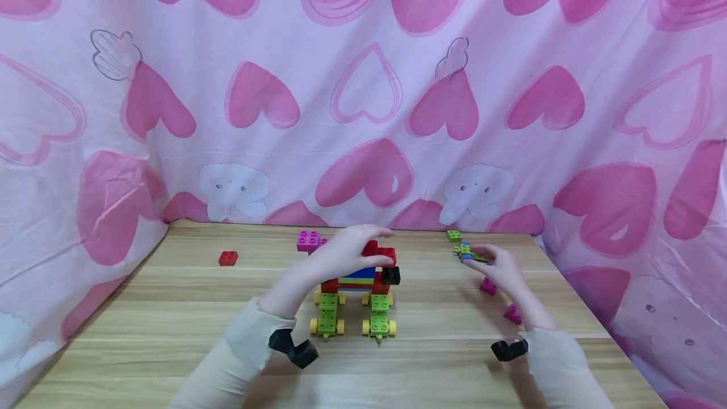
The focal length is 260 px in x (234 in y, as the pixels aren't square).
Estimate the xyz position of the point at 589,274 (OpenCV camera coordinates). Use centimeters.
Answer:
(53.3, 18.4, 62.1)

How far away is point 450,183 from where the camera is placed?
66.6cm

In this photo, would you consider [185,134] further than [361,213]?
No

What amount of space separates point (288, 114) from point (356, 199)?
27.4 centimetres

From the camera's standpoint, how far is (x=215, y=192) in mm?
654

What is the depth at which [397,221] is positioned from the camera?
71.1cm

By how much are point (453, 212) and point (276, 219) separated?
47.8cm

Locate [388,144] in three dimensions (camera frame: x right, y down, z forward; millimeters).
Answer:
(60, -149, 597)

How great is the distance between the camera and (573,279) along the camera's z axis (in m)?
0.647

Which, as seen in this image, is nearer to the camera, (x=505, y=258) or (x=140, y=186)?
(x=505, y=258)

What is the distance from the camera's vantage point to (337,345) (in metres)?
0.470

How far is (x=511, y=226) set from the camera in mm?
755

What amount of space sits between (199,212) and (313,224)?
0.297m

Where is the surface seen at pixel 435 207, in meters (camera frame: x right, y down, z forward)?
(0.193, 0.010, 0.696)

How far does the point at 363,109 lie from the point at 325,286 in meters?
0.401

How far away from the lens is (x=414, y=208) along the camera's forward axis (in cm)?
69.4

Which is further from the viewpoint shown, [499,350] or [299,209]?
[299,209]

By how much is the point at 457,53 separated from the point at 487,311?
57.3 cm

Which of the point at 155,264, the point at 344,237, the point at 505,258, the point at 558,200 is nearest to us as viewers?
the point at 344,237

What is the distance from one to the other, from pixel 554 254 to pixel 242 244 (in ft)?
2.751

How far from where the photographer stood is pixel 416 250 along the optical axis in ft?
2.243

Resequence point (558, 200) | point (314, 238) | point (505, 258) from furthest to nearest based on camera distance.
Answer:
point (558, 200)
point (505, 258)
point (314, 238)

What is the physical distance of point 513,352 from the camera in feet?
1.336
